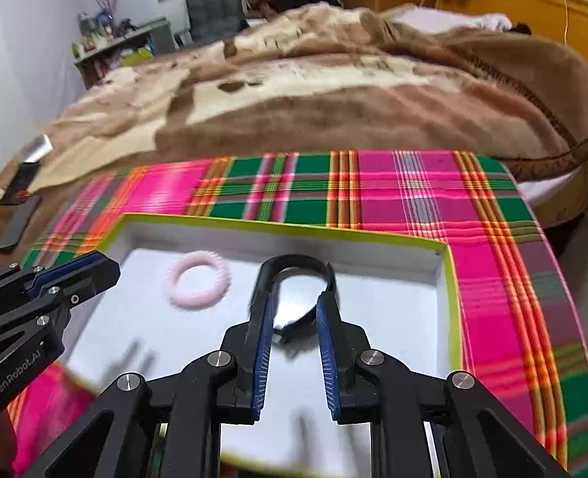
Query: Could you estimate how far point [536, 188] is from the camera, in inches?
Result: About 15.9in.
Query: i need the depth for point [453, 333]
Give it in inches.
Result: It's 5.8in away.
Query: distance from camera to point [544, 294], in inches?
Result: Maybe 6.7in.
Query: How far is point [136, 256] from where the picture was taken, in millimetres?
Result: Somewhere near 256mm.
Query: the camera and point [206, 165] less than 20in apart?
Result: Yes
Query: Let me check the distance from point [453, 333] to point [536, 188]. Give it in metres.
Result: My estimate is 0.459m.
